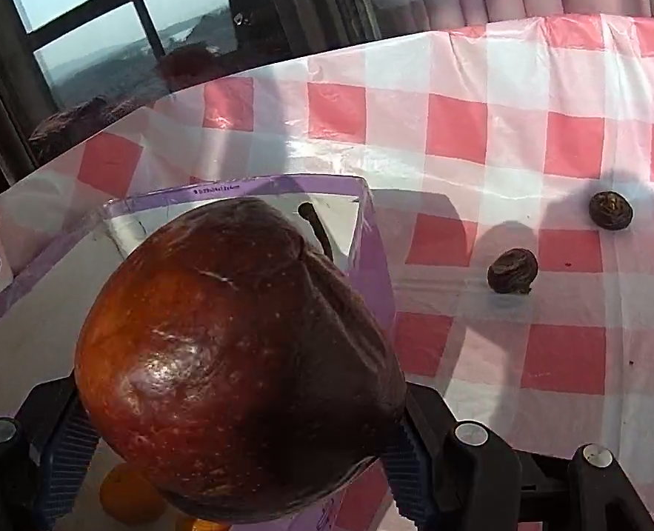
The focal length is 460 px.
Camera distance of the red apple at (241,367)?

71 millimetres

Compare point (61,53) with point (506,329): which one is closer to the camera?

point (506,329)

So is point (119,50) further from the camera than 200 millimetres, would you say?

yes

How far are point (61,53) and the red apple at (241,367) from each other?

691 millimetres

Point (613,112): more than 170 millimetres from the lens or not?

yes

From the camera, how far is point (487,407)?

255 millimetres

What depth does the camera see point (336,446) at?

81 millimetres

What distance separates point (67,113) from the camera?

590 millimetres

